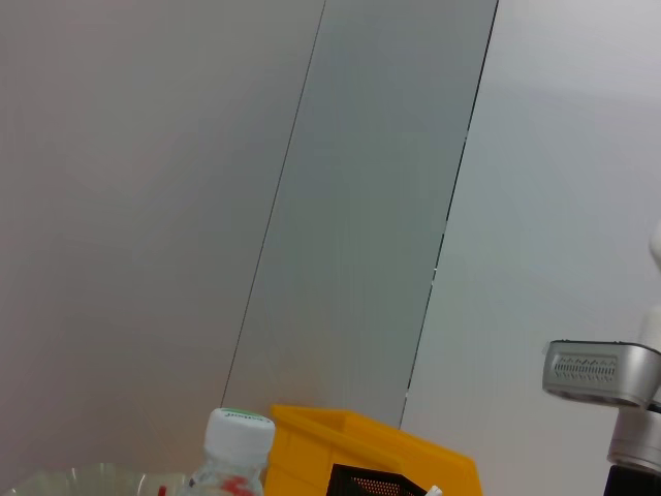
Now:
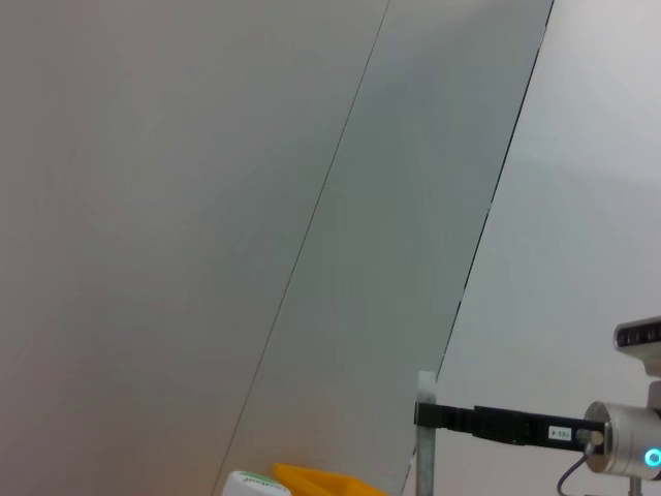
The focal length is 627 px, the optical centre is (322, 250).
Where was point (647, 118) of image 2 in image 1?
[621, 31]
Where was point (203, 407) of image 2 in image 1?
[195, 357]
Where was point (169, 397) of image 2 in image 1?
[159, 349]
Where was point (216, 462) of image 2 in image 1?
[213, 408]
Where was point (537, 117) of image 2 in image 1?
[511, 39]
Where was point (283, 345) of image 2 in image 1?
[269, 290]
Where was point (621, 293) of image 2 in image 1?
[603, 212]
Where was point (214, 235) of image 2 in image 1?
[187, 184]
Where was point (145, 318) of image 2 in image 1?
[125, 274]
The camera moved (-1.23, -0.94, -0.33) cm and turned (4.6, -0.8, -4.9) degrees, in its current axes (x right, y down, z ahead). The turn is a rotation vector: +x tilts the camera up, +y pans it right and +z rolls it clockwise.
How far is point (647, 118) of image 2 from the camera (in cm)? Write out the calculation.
In image 1: (621, 31)
Lens distortion: small
Corrected for the turn = (621, 31) rotated by (-4.6, 0.8, 4.9) degrees = (640, 111)
Disparity in x = 640 − 647 = -7 px, too small to triangulate
Depth by eye ≈ 97.2 cm
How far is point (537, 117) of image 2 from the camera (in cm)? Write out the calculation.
In image 1: (511, 39)
Lens distortion: small
Corrected for the turn = (511, 39) rotated by (-4.6, 0.8, 4.9) degrees = (531, 110)
Disparity in y = 110 − 117 = -7 px, too small to triangulate
Depth by eye ≈ 105.9 cm
